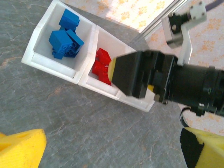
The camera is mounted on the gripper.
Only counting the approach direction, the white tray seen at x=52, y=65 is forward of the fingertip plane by 20 cm.
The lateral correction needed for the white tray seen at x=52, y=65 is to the left.
